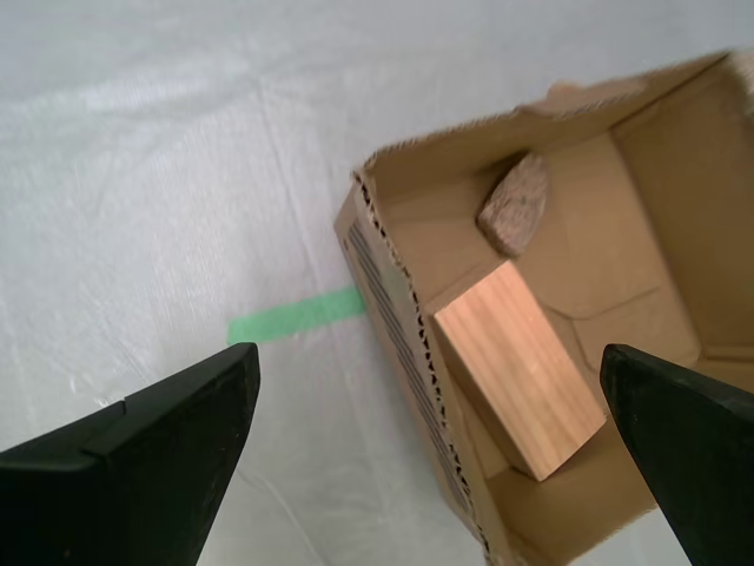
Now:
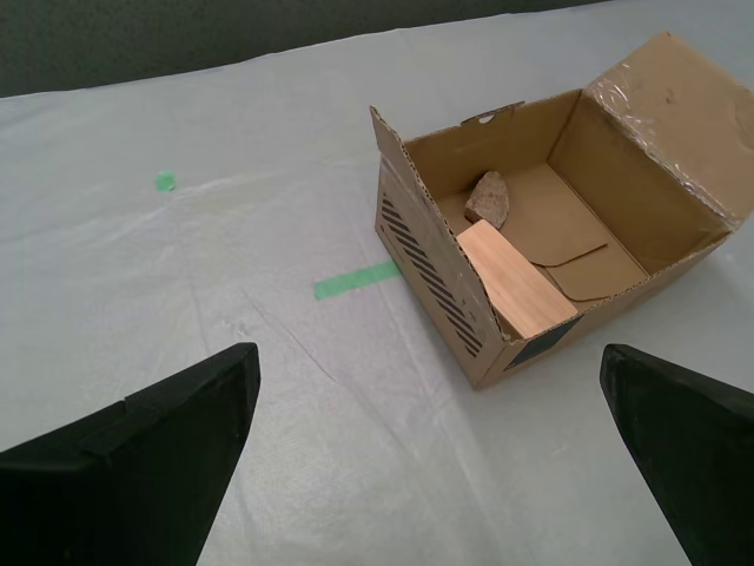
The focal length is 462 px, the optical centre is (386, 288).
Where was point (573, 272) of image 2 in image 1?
[604, 328]
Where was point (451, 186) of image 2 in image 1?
[468, 166]
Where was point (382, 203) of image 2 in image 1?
[351, 225]
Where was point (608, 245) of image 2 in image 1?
[659, 290]
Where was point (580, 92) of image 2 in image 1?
[723, 57]
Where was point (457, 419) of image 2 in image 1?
[416, 539]
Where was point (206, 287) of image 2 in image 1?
[39, 325]
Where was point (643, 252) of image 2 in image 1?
[703, 312]
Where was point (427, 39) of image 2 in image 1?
out of view
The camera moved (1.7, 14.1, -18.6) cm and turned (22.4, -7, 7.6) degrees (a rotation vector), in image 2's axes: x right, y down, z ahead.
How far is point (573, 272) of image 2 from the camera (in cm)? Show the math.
Same point in image 1: (604, 328)
Lens distortion: small
With the camera's turn undone = (604, 328) rotated by (-22.4, 7, -7.6) degrees = (726, 496)
Parallax in y = 496 - 272 = 224 px
Pixels from centre = 496 - 288 = 208 px
Depth = (focal length × move down - pixels from centre × move ahead) / parallax = (462 × 14.1 - 208 × (-18.6)) / 224 = (6514.2 - (-3868.8)) / 224 = 10383 / 224 = 46.4 cm
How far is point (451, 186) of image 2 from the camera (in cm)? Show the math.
Same point in image 1: (468, 166)
Lens distortion: small
With the camera's turn undone = (468, 166) rotated by (-22.4, 7, -7.6) degrees = (520, 335)
Parallax in y = 335 - 186 = 149 px
Pixels from centre = 335 - 288 = 47 px
Depth = (focal length × move down - pixels from centre × move ahead) / parallax = (462 × 14.1 - 47 × (-18.6)) / 149 = (6514.2 - (-874.2)) / 149 = 7388.4 / 149 = 49.6 cm
